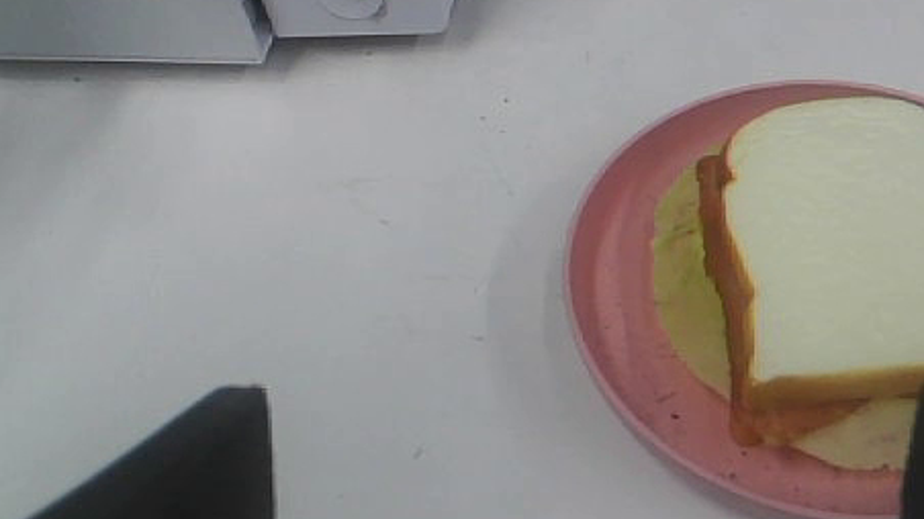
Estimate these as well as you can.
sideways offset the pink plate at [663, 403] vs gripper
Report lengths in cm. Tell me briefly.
For the pink plate: 3.4 cm right.
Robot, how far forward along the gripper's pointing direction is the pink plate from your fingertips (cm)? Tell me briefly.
Around 23.7 cm to go.
